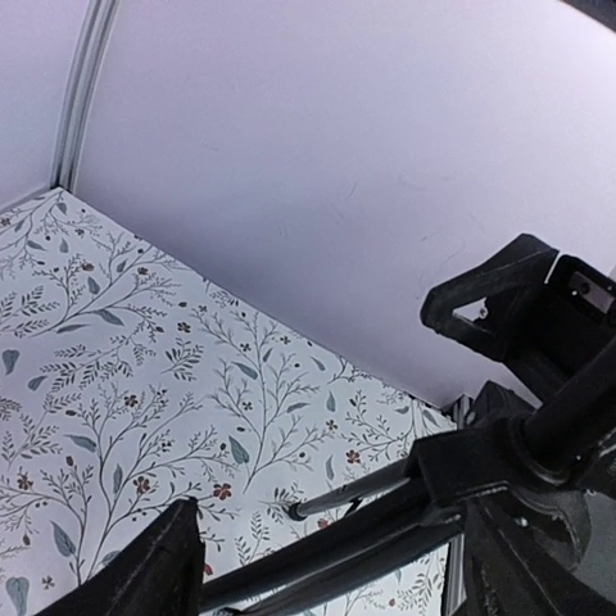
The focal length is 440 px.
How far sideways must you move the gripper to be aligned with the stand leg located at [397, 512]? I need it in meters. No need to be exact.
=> 0.02 meters to the right
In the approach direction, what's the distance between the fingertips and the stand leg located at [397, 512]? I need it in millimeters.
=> roughly 15 millimeters
